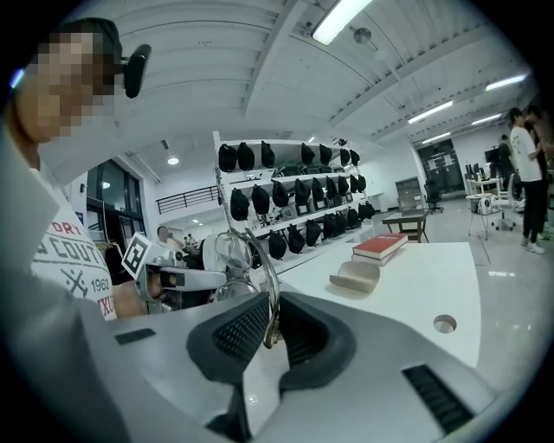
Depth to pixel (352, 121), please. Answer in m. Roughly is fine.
2.41 m or so.
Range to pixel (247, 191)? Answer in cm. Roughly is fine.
Close to 112 cm.
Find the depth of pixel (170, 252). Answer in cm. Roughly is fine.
It's 20 cm away.
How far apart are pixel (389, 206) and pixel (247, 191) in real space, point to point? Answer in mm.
Close to 5311 mm.
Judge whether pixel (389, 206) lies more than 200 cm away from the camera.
yes
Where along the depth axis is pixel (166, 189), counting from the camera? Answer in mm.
About 5087 mm from the camera.
